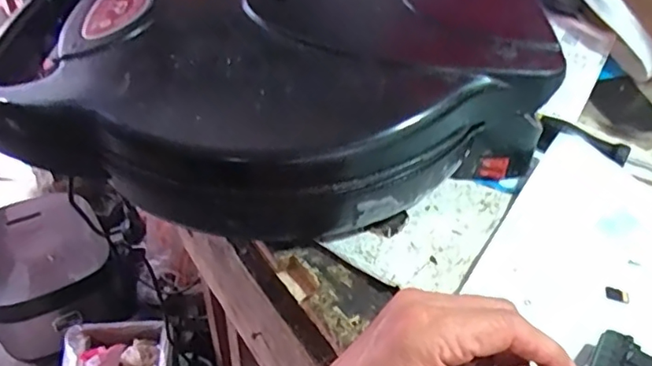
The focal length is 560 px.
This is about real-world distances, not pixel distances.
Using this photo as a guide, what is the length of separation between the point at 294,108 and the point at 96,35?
0.550ft

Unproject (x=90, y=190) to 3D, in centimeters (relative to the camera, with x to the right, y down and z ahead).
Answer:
(-52.4, 1.9, 129.6)

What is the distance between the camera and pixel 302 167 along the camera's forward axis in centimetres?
34.1

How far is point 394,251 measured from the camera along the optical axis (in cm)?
39.4

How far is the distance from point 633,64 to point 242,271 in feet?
1.483

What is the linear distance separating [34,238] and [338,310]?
3.421ft

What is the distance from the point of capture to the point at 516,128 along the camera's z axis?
0.418m

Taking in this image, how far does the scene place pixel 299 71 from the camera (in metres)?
0.375

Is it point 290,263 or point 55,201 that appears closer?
point 290,263

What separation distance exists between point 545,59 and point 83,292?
3.314 ft

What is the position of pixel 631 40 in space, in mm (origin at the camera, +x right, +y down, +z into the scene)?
(313, -146, 559)

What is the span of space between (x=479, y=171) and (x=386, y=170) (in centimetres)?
12.6

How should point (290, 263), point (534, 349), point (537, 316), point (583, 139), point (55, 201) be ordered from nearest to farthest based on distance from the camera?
point (534, 349) < point (537, 316) < point (290, 263) < point (583, 139) < point (55, 201)

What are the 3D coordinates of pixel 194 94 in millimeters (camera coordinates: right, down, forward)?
(-84, -57, 374)

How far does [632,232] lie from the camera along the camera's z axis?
16.01 inches

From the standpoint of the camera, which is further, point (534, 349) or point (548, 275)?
point (548, 275)

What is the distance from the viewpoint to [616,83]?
0.558m

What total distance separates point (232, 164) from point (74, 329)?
0.846 metres

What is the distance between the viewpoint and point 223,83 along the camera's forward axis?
1.231 feet

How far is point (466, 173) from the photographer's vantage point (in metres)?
0.453

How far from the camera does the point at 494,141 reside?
1.399 ft

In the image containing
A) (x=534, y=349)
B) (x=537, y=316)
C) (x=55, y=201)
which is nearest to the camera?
(x=534, y=349)
